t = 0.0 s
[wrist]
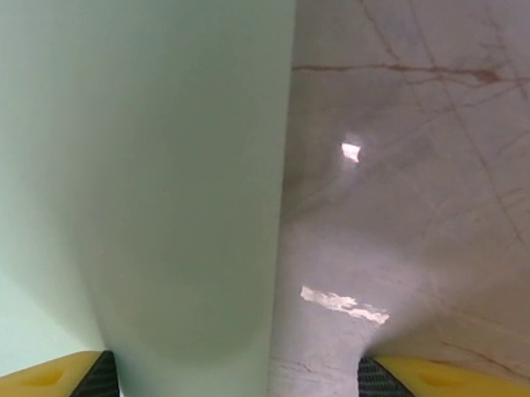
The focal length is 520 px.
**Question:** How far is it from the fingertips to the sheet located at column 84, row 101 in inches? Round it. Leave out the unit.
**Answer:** 2

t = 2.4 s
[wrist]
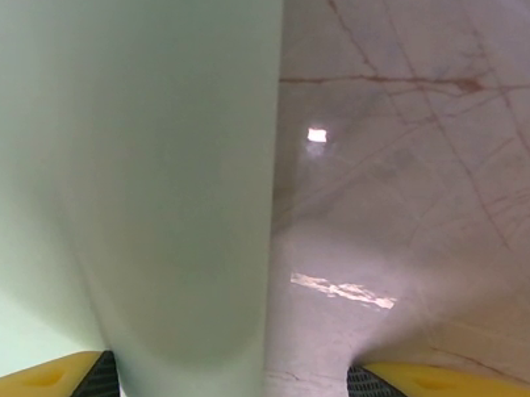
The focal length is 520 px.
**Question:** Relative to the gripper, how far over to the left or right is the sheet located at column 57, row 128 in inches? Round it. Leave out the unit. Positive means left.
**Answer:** 1

